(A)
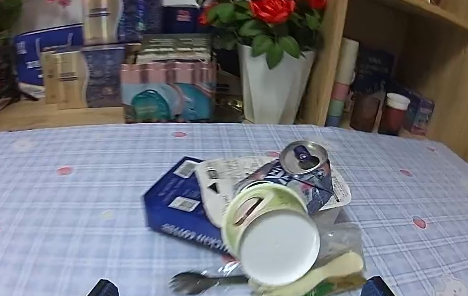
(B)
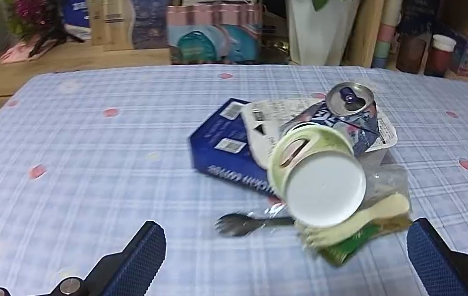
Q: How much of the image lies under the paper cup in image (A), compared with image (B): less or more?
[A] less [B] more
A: [A] less
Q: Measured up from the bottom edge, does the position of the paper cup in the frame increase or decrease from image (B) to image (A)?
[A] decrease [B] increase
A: [A] decrease
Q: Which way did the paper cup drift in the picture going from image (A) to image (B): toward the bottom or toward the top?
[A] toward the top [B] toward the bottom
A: [A] toward the top
